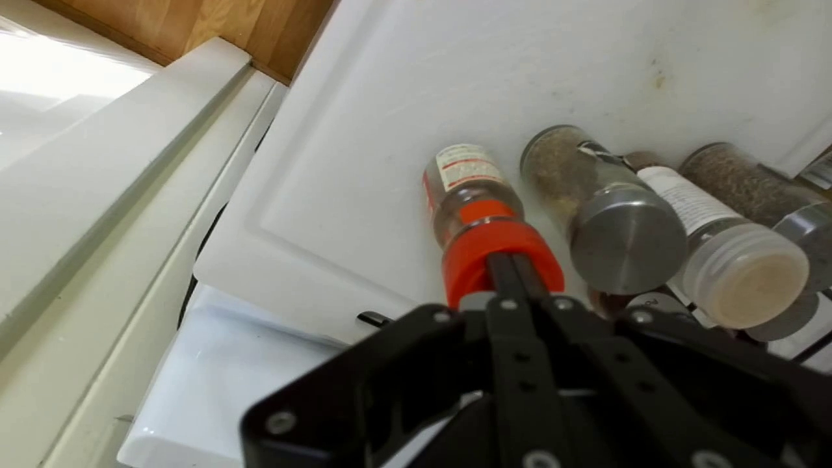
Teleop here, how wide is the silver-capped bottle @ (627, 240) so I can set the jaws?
Roughly 3.9 cm
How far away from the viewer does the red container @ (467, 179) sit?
Roughly 21.4 cm
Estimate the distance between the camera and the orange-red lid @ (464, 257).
Roughly 16.9 cm
